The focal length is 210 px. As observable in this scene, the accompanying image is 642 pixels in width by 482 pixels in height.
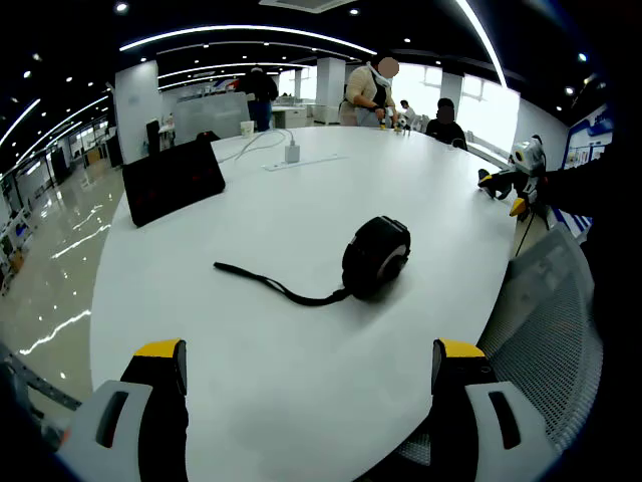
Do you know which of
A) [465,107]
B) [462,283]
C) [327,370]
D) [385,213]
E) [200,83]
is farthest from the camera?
[200,83]

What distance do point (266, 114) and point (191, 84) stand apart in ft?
13.974

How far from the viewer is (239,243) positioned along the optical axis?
319 millimetres

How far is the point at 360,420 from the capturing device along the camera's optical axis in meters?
0.145

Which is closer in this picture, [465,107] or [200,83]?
[465,107]

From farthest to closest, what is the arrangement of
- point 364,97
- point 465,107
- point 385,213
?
point 465,107, point 364,97, point 385,213

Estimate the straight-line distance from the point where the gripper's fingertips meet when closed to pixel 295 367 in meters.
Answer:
0.094

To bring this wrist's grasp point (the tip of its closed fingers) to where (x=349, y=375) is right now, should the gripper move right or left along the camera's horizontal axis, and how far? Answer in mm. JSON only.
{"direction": "right", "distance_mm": 29}

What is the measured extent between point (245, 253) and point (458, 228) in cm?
43.4

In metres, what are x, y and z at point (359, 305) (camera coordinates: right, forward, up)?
(0.051, 0.243, -0.073)

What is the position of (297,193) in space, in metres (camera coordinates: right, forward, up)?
(-0.042, 0.455, 0.112)

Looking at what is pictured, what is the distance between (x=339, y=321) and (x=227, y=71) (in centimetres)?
717.7

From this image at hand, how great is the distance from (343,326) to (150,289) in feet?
0.884

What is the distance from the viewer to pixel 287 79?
5.462 metres

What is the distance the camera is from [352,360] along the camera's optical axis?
19.0 centimetres

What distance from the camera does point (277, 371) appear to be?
6.98 inches

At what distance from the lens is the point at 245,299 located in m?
0.241

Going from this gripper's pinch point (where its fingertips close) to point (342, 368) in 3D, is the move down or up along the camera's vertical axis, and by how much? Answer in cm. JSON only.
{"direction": "down", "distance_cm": 6.4}

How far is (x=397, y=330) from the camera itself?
0.218 meters

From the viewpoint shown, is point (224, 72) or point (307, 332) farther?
point (224, 72)

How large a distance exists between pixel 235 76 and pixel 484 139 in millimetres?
6826

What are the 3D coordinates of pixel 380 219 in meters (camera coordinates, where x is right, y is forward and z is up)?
(0.069, 0.223, 0.027)

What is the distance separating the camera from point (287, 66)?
516.6 centimetres

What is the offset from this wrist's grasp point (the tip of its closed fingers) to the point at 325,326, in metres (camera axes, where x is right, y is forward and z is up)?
(0.006, 0.104, -0.031)

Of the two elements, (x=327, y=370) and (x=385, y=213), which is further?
(x=385, y=213)

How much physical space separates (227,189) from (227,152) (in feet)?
1.264

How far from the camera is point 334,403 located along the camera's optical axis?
0.158 m
